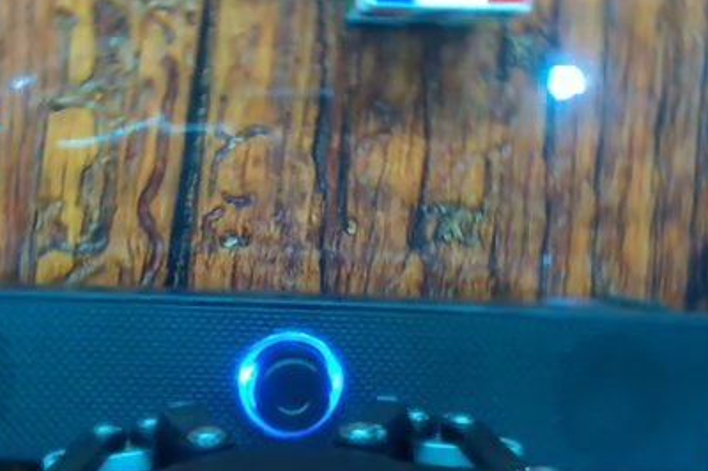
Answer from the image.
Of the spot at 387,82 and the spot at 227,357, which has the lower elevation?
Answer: the spot at 387,82
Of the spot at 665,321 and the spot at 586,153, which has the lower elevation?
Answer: the spot at 586,153
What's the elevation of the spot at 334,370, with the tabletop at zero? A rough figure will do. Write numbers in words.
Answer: six centimetres
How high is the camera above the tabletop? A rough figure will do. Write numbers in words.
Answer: thirty-three centimetres
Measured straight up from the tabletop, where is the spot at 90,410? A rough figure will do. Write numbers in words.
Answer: six centimetres
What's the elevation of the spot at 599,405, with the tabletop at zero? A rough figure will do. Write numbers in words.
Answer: five centimetres
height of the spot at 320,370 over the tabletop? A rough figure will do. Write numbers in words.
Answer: seven centimetres
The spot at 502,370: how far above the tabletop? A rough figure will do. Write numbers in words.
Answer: five centimetres
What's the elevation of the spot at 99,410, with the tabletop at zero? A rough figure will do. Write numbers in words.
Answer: six centimetres
